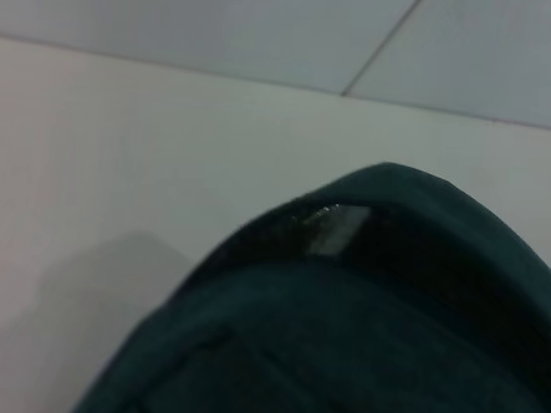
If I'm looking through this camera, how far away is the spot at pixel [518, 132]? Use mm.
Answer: Approximately 638 millimetres
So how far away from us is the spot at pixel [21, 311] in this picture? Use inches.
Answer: Approximately 14.0 inches
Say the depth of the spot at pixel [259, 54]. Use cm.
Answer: Approximately 49.2 centimetres
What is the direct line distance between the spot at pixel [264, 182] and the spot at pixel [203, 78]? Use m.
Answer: Approximately 0.083 metres
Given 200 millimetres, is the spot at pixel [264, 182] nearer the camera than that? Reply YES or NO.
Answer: NO
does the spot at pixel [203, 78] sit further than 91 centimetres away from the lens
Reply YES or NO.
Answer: NO
